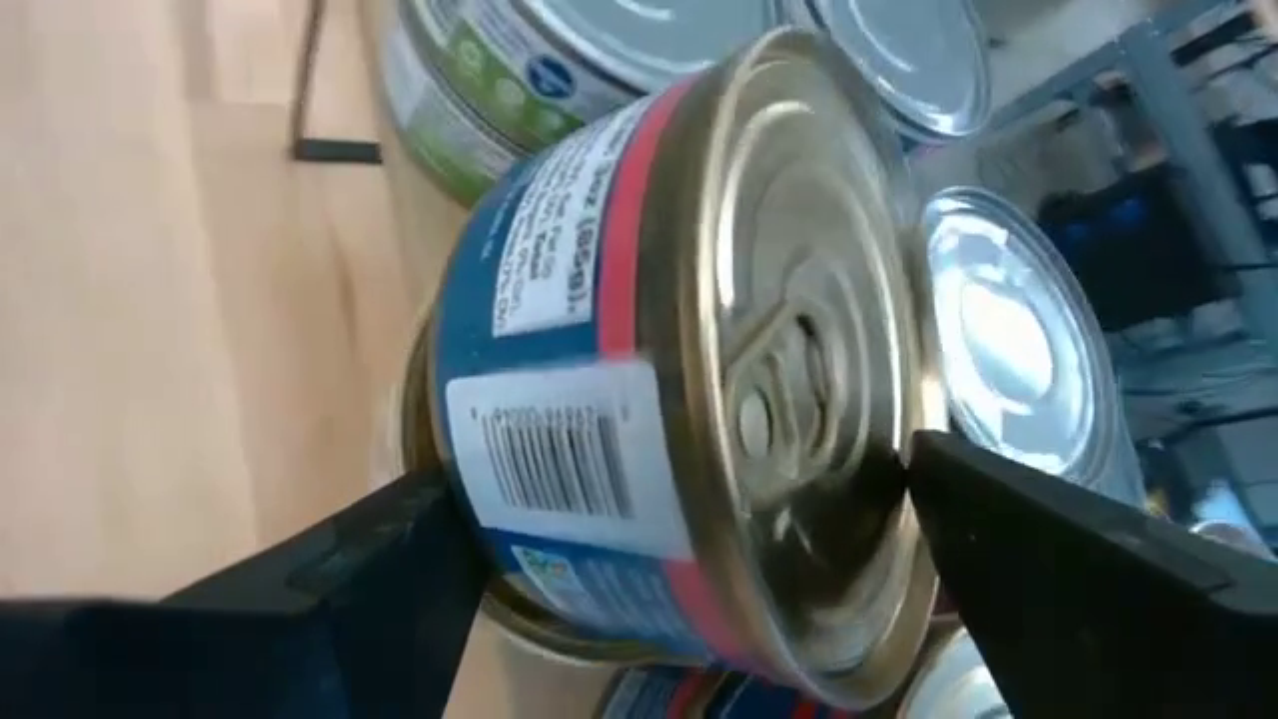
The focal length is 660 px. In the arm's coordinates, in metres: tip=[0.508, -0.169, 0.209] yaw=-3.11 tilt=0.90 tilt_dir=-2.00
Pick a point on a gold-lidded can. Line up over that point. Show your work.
Gold-lidded can: pixel (677, 378)
Where the gripper would land: (702, 472)
Offset right in the picture ~ -0.029 m
Offset up in the picture ~ -0.002 m
Picture right, in the arm's axes = (cos(yaw), sin(yaw)) = (cos(-3.11), sin(-3.11)) = (-1.000, -0.032)
Picture up, in the arm's axes = (-sin(yaw), cos(yaw)) = (0.032, -1.000)
Move = offset right * picture right + offset up * picture up = -0.029 * (-1.000, -0.032) + (-0.002) * (0.032, -1.000) = (0.029, 0.003) m
Target = tip + move = (0.508, -0.169) + (0.029, 0.003) = (0.537, -0.166) m
Distance to move = sqrt(0.029**2 + 0.003**2) = 0.029 m
Already lined up (within 0.02 m)? 0.029 >= 0.02, so no
